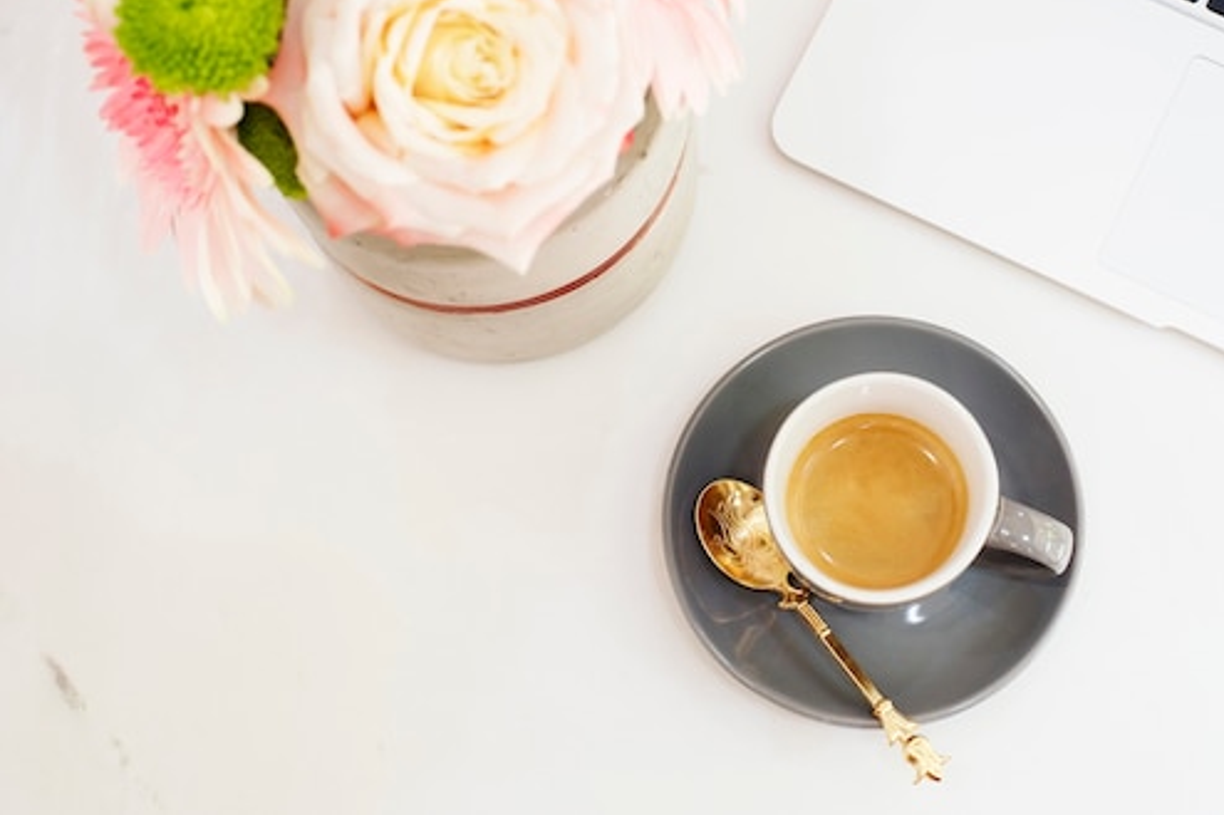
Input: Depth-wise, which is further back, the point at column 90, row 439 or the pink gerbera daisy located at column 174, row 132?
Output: point at column 90, row 439
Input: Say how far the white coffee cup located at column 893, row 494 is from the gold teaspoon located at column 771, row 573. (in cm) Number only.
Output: 4.3
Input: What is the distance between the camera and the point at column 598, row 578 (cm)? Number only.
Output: 66.4
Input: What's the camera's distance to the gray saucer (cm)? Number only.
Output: 64.6
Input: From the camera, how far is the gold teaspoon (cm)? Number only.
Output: 64.4
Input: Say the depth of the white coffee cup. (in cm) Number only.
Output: 64.5
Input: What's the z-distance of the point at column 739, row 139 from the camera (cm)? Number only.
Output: 69.2
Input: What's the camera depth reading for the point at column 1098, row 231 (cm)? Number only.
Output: 67.6
